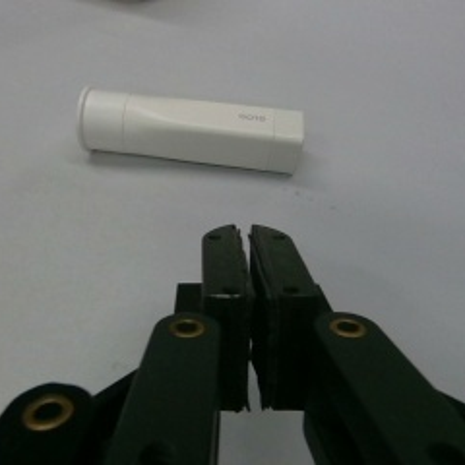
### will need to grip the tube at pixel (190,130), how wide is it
Best guess: 0.025 m.

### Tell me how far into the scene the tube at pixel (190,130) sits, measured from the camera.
The camera is 0.165 m from the tube at pixel (190,130).

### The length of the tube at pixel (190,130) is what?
0.089 m or so.

